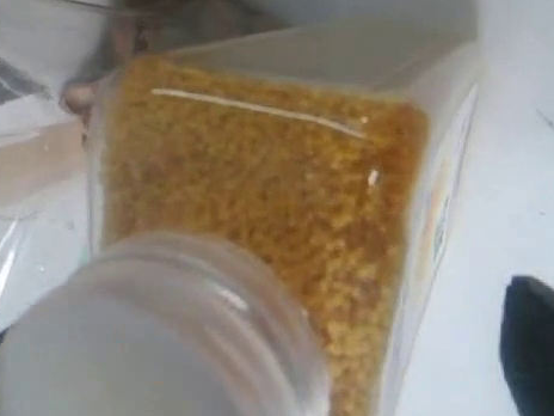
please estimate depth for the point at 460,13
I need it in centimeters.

18.0 centimeters

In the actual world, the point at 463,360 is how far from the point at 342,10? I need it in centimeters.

13.9 centimeters

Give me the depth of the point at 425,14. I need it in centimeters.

18.5 centimeters

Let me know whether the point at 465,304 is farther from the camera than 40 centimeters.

no

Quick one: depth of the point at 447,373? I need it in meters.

0.236 meters

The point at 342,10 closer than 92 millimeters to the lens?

no

